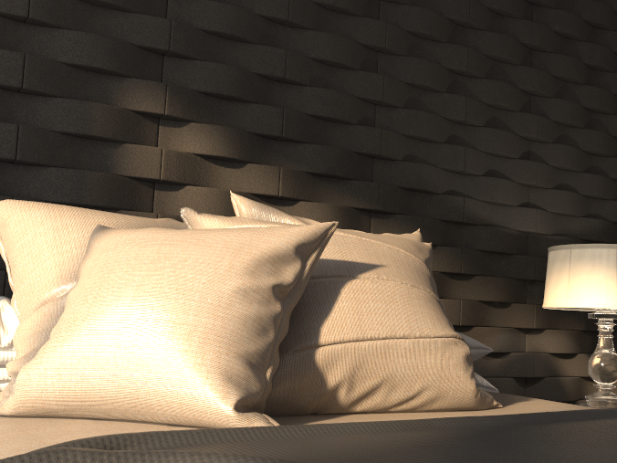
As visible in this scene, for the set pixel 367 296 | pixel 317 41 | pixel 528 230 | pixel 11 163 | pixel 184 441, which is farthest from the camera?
pixel 528 230

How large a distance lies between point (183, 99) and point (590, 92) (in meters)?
1.92

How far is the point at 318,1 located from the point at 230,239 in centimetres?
157

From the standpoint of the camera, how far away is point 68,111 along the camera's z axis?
2.36 m

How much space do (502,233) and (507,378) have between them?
1.90 ft

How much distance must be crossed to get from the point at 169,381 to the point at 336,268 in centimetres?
48

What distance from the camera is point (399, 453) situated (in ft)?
3.34

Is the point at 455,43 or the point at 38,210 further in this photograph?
the point at 455,43

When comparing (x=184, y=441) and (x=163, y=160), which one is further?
(x=163, y=160)

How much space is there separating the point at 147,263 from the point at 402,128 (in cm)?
170

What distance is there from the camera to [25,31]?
7.72 feet

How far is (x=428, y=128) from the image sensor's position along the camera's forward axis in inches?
118

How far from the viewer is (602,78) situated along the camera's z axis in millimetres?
3588

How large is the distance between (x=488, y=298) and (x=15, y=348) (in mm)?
1935

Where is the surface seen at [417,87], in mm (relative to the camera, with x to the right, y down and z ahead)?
(417, -549, 3038)

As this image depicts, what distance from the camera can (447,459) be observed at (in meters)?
0.99

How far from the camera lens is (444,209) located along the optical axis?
303cm

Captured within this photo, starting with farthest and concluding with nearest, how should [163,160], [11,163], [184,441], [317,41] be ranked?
[317,41], [163,160], [11,163], [184,441]

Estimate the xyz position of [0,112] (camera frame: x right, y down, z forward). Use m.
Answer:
(-0.83, -0.32, 2.30)

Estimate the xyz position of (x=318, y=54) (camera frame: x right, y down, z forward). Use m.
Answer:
(0.04, -0.61, 2.79)

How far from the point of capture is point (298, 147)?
2.75m

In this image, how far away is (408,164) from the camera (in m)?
2.95

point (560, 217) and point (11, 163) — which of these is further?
point (560, 217)
